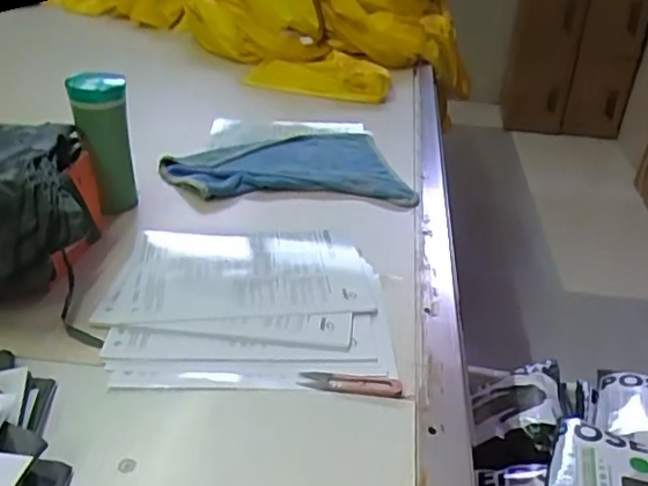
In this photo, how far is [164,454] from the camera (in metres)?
0.567

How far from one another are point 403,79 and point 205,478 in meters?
1.036

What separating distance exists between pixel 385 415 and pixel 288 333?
149mm

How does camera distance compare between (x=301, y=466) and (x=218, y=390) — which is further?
(x=218, y=390)

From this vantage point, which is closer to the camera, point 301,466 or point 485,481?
point 301,466

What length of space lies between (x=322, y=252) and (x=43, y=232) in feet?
1.111

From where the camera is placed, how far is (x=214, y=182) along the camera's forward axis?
0.969m

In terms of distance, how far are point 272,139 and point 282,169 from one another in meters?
0.145

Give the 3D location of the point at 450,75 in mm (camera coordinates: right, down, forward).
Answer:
(320, -422, 1644)

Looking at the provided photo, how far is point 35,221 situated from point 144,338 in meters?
0.164

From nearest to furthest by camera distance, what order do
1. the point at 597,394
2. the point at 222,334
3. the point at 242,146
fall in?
the point at 222,334 → the point at 242,146 → the point at 597,394

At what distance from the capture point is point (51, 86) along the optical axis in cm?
95.1

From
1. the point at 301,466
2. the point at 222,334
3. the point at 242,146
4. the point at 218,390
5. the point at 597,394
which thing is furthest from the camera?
the point at 597,394

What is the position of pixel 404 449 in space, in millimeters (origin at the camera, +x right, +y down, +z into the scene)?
(72, 186, 585)

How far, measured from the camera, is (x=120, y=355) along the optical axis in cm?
66.9

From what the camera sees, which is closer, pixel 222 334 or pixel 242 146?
pixel 222 334

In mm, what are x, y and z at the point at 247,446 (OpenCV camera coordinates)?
(-68, 180, 578)

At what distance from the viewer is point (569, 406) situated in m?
1.283

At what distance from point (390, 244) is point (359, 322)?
0.734ft

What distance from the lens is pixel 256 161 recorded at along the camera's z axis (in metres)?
1.042

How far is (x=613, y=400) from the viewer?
1.241 meters

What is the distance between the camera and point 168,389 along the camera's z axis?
0.626 meters

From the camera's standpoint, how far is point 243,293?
754 millimetres
